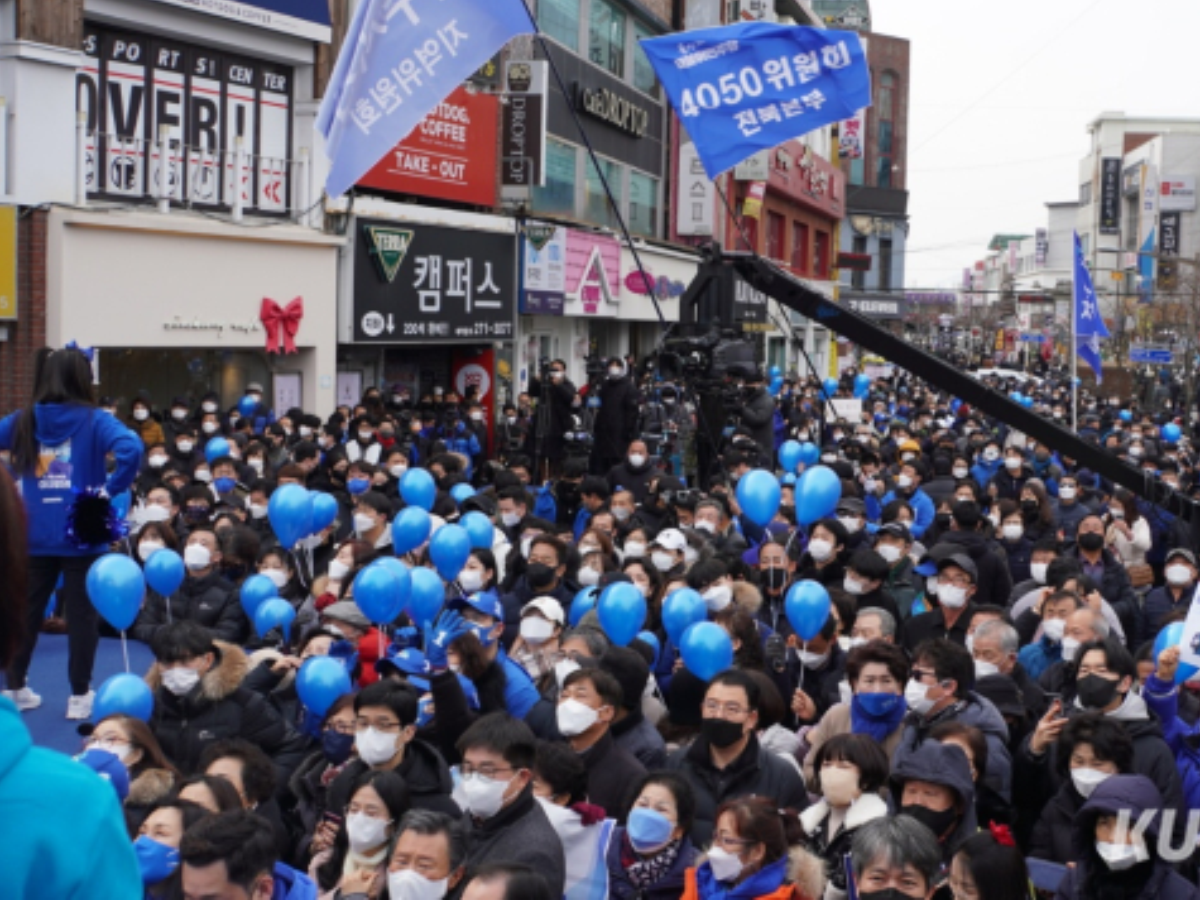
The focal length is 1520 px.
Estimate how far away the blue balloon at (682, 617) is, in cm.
770.3
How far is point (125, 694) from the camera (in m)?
5.984
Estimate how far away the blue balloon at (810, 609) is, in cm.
777.0
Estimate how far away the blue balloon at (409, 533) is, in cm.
957.0
